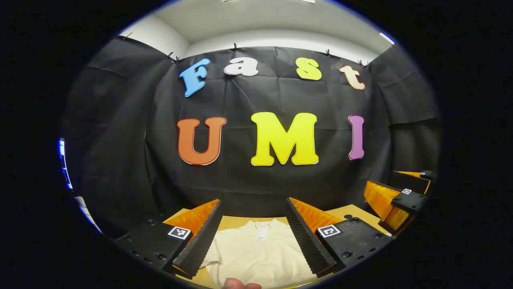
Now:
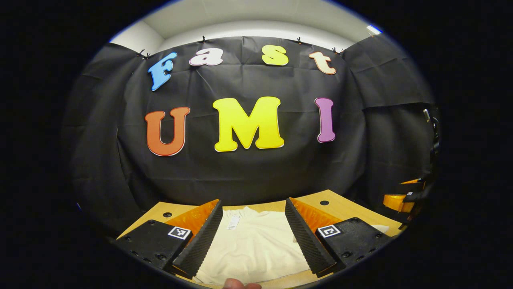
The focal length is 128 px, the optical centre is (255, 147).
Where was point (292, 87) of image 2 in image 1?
[326, 103]
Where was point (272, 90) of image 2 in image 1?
[308, 106]
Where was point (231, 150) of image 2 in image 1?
[267, 164]
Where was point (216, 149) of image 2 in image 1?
[252, 163]
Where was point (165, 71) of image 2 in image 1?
[198, 78]
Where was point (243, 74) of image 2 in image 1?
[280, 87]
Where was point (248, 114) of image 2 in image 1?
[286, 130]
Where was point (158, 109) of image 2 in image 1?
[192, 116]
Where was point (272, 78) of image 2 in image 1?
[307, 93]
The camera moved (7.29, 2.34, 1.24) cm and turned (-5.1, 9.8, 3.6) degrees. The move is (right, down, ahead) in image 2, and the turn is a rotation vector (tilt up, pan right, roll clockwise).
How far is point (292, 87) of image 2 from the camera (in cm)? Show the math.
Match in image 1: (326, 103)
Lens distortion: too large to triangulate
Depth: about 63.0 cm
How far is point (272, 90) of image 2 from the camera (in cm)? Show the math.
Match in image 1: (308, 106)
Lens distortion: too large to triangulate
Depth: about 61.5 cm
